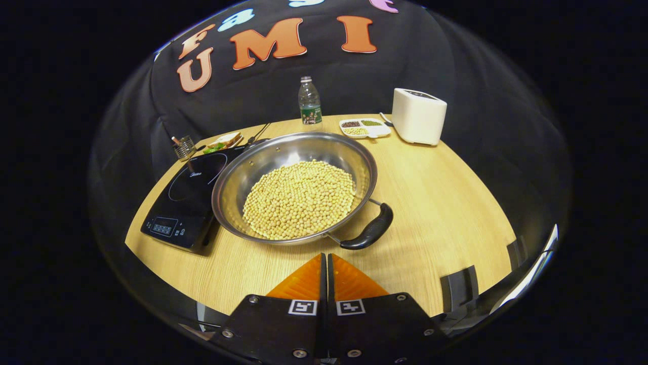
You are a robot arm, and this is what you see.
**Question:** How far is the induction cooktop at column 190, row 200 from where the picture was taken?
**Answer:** Around 25.3cm.

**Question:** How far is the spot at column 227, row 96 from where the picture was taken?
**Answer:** Around 58.9cm.

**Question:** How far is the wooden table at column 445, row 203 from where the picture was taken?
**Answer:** Around 23.1cm.

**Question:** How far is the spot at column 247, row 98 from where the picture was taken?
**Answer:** Around 61.9cm.

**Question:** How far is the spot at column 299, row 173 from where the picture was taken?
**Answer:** Around 31.4cm.

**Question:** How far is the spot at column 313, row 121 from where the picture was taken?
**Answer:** Around 41.9cm.

